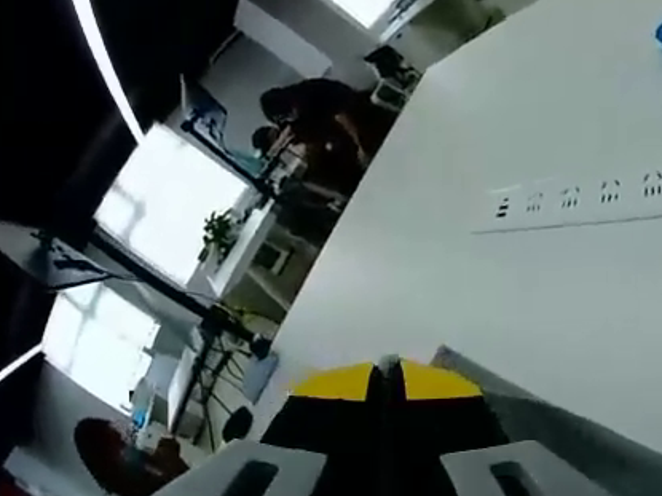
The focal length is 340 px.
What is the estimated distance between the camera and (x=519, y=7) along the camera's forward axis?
5.354ft

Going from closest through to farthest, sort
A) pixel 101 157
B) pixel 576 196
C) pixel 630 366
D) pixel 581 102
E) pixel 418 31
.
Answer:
pixel 630 366
pixel 576 196
pixel 581 102
pixel 418 31
pixel 101 157

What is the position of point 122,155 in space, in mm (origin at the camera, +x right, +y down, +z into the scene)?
(-2796, -1104, 3685)

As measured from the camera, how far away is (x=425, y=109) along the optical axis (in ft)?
2.329

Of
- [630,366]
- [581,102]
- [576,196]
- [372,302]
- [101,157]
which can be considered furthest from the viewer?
[101,157]

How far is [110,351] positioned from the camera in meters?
3.521

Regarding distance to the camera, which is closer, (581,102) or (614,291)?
(614,291)

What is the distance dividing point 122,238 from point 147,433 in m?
2.350

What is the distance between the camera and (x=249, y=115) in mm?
4074

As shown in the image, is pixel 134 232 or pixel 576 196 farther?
pixel 134 232

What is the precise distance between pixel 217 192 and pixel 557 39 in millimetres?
4165

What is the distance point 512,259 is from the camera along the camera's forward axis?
0.278 metres

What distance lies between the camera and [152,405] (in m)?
3.004

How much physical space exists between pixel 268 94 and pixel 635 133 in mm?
1981

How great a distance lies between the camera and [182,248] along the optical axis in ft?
12.911

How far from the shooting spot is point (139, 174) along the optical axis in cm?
376.9

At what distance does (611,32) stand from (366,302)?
20.63 inches

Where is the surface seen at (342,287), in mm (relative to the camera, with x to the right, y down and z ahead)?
(18, 67, 563)

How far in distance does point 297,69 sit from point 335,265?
4.115m

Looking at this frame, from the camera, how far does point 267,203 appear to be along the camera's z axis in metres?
2.314

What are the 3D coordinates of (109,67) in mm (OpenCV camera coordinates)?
(-1852, -1343, 1975)

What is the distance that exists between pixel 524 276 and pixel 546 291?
31 mm

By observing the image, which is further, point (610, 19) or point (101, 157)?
point (101, 157)
